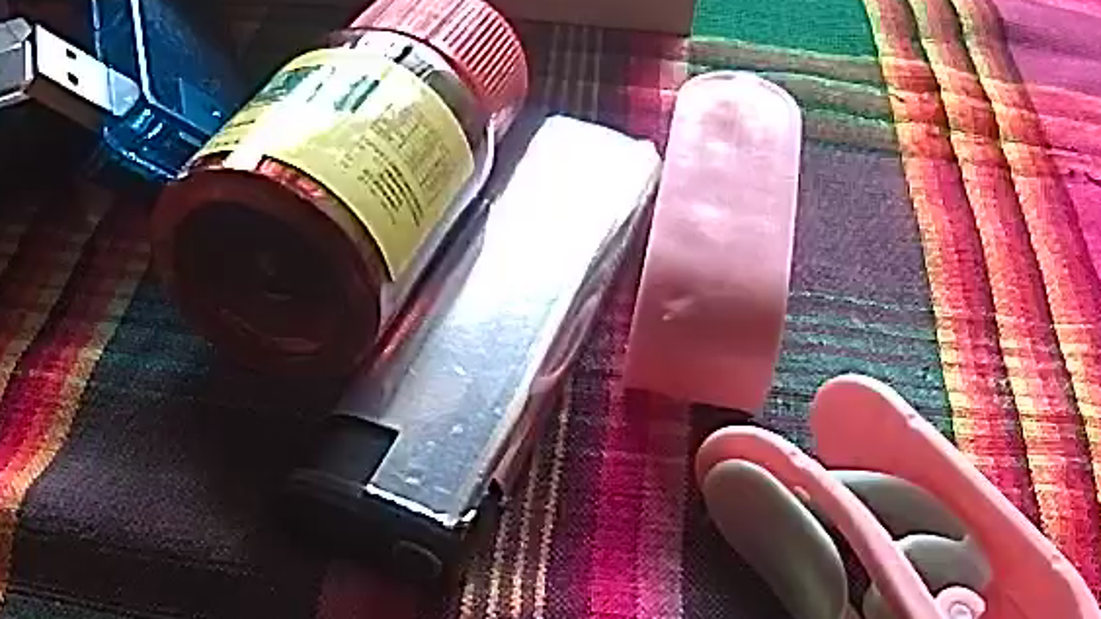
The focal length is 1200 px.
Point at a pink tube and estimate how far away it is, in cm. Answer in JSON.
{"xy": [715, 256], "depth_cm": 13.8}
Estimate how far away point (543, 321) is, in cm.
14.8
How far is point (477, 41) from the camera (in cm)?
16.2
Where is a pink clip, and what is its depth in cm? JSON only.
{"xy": [920, 569], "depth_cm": 11.7}
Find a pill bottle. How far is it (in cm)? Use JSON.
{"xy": [344, 188], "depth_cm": 13.4}
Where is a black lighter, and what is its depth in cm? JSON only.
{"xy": [481, 364], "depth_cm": 14.3}
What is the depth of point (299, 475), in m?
0.133
